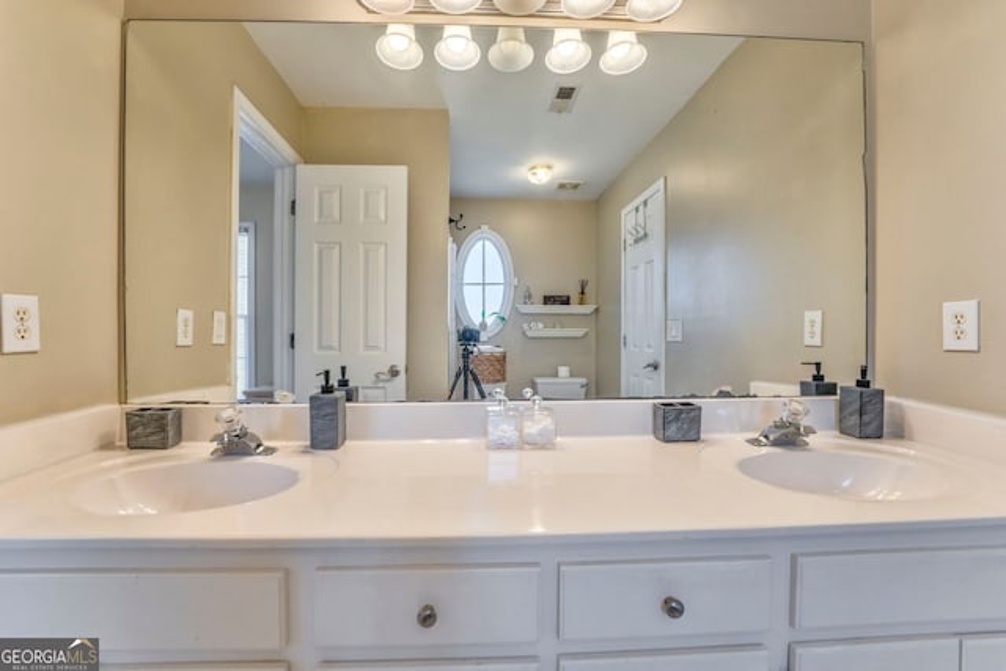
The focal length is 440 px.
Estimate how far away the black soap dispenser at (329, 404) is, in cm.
105.4
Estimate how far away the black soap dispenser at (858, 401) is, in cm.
112.8
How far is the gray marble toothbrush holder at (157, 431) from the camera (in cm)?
105.0
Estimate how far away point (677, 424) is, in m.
1.125
